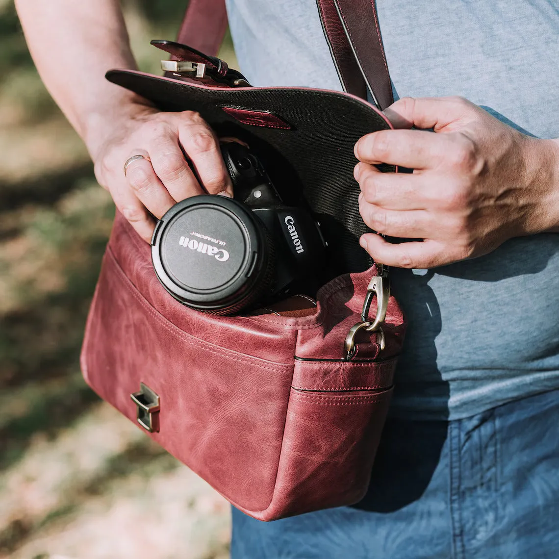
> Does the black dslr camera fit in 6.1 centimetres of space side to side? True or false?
false
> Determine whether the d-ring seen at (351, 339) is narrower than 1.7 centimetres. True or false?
false
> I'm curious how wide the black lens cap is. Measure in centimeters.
7.3
